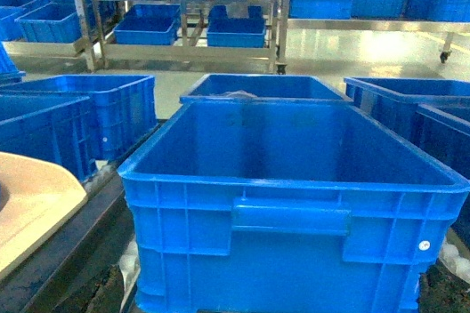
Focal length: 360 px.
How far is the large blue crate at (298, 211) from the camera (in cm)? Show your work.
True span ≈ 29.9 cm
Opposite edges: (127, 202), (453, 220)
Span in the image = √((453 - 127)² + (220 - 202)²) = 326 px
Depth = focal length · true span / span in the image = 360 · 29.9 / 326 = 33.0 cm
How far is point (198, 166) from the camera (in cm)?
74.6
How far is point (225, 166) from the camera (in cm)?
76.0
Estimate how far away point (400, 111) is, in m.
0.78
